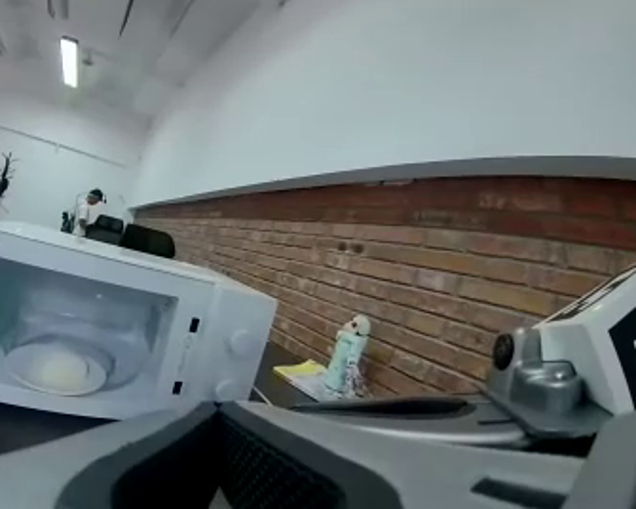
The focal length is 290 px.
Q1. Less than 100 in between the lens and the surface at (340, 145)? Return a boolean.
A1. True

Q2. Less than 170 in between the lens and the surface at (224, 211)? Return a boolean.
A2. True

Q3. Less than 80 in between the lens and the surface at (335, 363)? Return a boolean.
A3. True

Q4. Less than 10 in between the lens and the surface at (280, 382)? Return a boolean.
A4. False

